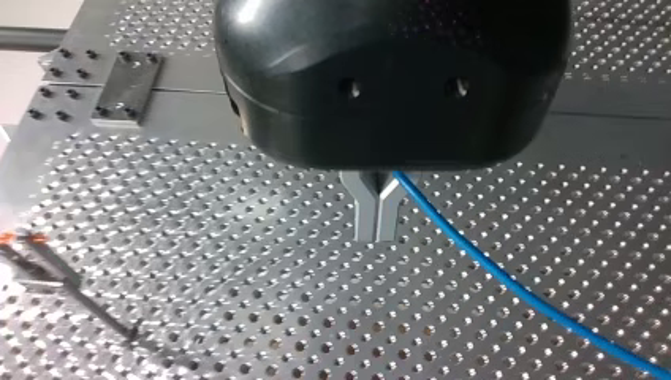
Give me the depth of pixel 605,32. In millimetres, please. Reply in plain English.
From where the picture was taken, pixel 605,32 is about 561 mm away.
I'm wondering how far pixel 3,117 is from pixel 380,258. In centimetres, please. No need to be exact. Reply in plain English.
Pixel 380,258 and pixel 3,117 are 46 cm apart.
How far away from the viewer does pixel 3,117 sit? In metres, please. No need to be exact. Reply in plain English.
Looking through the camera, pixel 3,117 is about 0.55 m away.
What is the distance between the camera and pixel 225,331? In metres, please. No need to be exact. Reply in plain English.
The range from the camera to pixel 225,331 is 0.38 m.
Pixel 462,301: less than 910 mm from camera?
yes
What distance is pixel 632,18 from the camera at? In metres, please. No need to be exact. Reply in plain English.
The depth of pixel 632,18 is 0.57 m.
